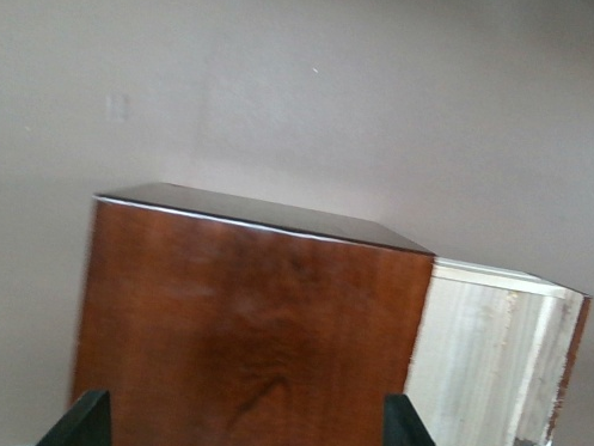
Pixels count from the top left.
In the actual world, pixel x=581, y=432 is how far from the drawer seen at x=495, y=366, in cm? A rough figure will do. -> The distance is about 26 centimetres.
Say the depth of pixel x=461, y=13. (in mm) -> Looks like 539 millimetres.
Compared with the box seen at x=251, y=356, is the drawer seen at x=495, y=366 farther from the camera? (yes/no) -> yes
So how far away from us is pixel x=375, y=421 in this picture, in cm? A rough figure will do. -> That's 37 centimetres.
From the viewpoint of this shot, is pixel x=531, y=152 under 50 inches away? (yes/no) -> yes
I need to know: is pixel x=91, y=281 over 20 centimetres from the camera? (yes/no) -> yes
